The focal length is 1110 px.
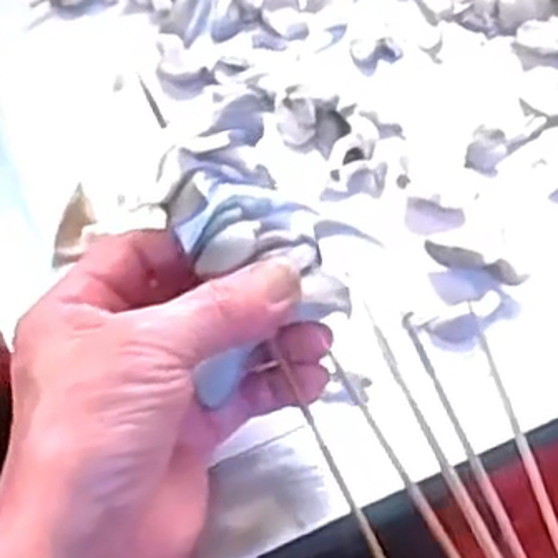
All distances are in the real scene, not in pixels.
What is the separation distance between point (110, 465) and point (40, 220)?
182mm

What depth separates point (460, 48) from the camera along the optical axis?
548 mm

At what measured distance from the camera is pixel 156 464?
0.32 meters

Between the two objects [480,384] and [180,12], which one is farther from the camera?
[180,12]

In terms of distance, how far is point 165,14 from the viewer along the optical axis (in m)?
0.55

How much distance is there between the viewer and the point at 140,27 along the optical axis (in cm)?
54.1

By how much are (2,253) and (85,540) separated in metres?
0.18

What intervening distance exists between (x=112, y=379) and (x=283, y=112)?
0.719 ft

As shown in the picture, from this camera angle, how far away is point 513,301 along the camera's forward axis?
17.65 inches

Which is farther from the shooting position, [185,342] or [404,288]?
[404,288]

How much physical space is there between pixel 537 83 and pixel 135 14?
20.1 cm

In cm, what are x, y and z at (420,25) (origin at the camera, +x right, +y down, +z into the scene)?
(7.2, -12.9, 55.4)

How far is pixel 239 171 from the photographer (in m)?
0.38

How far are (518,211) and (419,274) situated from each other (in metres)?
0.06

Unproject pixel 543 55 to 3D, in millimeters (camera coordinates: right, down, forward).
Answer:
(131, -110, 540)

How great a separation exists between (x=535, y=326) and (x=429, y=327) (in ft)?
0.15

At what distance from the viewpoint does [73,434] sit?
1.032 feet

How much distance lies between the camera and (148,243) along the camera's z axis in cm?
38.1

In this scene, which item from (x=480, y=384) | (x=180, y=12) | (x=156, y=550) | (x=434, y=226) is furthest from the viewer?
(x=180, y=12)

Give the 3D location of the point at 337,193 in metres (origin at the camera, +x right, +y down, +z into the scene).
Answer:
(0.026, -0.038, 0.484)

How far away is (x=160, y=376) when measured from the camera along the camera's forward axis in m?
0.32

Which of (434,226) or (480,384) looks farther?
(434,226)

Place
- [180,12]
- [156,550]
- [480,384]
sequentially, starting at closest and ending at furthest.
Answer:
[156,550] → [480,384] → [180,12]
